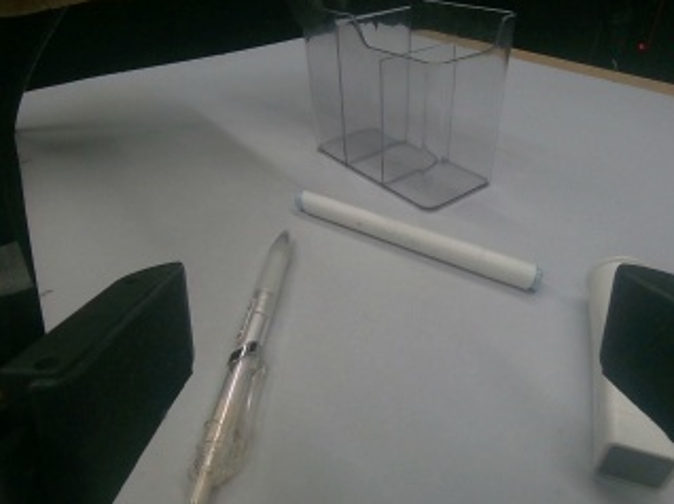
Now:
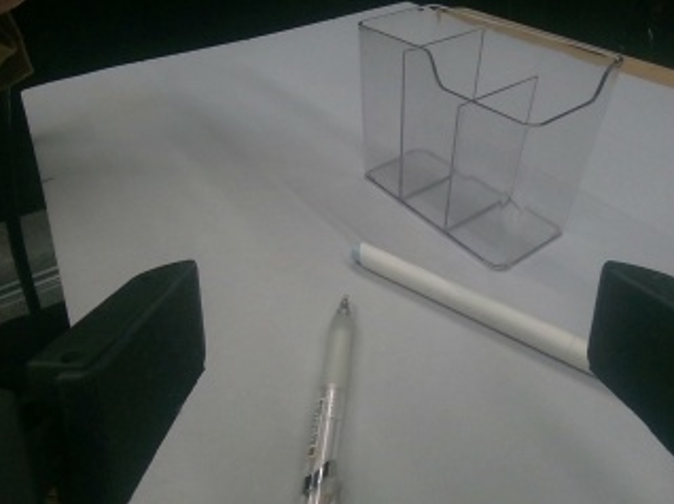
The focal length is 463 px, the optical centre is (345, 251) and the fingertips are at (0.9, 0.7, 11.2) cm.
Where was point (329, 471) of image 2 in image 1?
[254, 351]
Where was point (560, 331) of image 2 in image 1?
[474, 246]
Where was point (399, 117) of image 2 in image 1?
[338, 85]
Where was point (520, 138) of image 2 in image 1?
[430, 80]
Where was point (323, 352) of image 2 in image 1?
[260, 270]
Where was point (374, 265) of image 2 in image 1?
[313, 209]
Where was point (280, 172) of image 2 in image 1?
[242, 150]
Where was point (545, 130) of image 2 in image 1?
[450, 68]
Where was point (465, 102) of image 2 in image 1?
[385, 57]
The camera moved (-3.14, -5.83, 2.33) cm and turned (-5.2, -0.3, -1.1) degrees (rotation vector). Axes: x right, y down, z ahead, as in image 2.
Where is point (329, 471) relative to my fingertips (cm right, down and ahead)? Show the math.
Same point in image 1: (254, 351)
Lens distortion: small
With the camera's turn undone = (254, 351) rotated by (5.2, 0.3, 1.1) degrees = (256, 306)
Parallax in y = 306 - 471 = -165 px
Pixels from centre = 306 - 251 = 55 px
Depth = (focal length × move down - pixels from centre × move ahead) / parallax = (463 × (-5.83) - 55 × 2.33) / (-165) = (-2699.29 - 128.15) / (-165) = -2827.44 / (-165) = 17.1 cm
Right of the camera = (x - centre x) × depth / focal length = (329 - 345) × 17.1 / 463 = -0.6 cm
Down from the camera = (y - centre y) × depth / focal length = (471 - 251) × 17.1 / 463 = 8.1 cm
Offset = (right, down, depth) - fingertips = (-0.6, 8.1, 17.1) - (0.9, 0.7, 11.2) = (-1.5, 7.4, 5.9) cm
Between the fingers? no
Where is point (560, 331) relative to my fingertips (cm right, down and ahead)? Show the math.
Same point in image 1: (474, 246)
Lens distortion: small
With the camera's turn undone = (474, 246) rotated by (5.2, 0.3, 1.1) degrees = (478, 206)
Parallax in y = 206 - 331 = -125 px
Pixels from centre = 206 - 251 = -45 px
Depth = (focal length × move down - pixels from centre × move ahead) / parallax = (463 × (-5.83) - (-45) × 2.33) / (-125) = (-2699.29 - (-104.85)) / (-125) = -2594.44 / (-125) = 20.8 cm
Right of the camera = (x - centre x) × depth / focal length = (560 - 345) × 20.8 / 463 = 9.7 cm
Down from the camera = (y - centre y) × depth / focal length = (331 - 251) × 20.8 / 463 = 3.6 cm
Offset = (right, down, depth) - fingertips = (9.7, 3.6, 20.8) - (0.9, 0.7, 11.2) = (8.8, 2.9, 9.6) cm
Between the fingers? no
